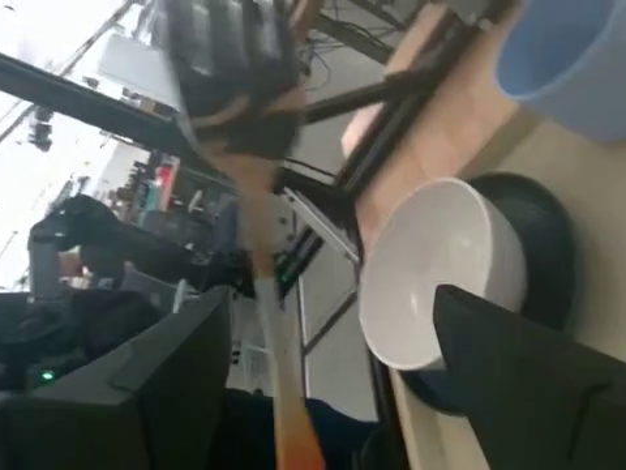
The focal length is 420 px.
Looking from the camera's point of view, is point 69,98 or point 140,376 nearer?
point 140,376

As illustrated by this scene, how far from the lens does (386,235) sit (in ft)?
1.259

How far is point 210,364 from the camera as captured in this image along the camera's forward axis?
80 millimetres

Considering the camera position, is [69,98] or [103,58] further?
[103,58]

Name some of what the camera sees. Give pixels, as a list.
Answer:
- handle (286, 405)

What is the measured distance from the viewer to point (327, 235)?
2.036 ft

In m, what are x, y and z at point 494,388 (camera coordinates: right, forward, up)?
(0.036, 0.083, -0.030)

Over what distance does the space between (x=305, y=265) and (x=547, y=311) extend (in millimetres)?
513

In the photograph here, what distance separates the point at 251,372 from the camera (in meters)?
3.159

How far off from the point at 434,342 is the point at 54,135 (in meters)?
4.459

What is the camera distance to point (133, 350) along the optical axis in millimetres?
68

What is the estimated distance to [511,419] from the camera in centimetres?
7.8

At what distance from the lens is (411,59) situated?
62.2cm

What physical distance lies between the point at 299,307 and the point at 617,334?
9.351 ft

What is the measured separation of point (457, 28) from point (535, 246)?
325 millimetres

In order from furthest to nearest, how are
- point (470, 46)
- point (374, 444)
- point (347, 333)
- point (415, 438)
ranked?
point (347, 333) → point (470, 46) → point (374, 444) → point (415, 438)

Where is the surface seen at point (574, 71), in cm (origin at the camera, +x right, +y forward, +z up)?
(14.4, 23.4, 9.1)

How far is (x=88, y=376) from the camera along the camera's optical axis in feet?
0.196
